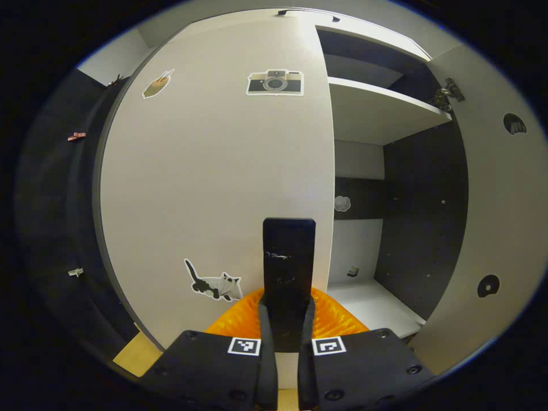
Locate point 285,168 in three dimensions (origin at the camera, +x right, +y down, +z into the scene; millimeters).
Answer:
(9, -33, 143)

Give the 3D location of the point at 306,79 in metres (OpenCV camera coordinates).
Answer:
(0.027, -0.137, 0.136)

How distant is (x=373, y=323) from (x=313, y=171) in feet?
1.208

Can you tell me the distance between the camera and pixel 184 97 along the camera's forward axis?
13.6cm

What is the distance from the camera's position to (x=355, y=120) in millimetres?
296

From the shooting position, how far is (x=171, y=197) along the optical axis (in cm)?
14.5

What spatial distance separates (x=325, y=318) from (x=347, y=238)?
0.418 m

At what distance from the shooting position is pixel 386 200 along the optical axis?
0.436 meters

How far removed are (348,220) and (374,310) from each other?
0.273m

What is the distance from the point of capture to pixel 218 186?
0.474 ft

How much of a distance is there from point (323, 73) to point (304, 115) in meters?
0.068

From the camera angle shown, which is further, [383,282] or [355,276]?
[355,276]

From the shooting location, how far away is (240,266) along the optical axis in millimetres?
151

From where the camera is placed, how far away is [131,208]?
0.145 m

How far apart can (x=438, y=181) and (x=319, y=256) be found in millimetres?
293

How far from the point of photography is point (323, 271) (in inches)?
5.43

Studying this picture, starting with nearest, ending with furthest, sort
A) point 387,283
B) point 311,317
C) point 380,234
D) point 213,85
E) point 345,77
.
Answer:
1. point 311,317
2. point 213,85
3. point 345,77
4. point 387,283
5. point 380,234

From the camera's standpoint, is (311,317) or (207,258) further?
(207,258)

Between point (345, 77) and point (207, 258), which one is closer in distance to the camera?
point (207, 258)

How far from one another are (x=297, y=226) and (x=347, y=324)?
0.071 metres

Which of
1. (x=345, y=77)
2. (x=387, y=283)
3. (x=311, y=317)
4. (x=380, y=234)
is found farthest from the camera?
(x=380, y=234)

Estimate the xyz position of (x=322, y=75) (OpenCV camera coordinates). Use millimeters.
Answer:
(44, -147, 135)

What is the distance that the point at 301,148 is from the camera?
0.463 ft
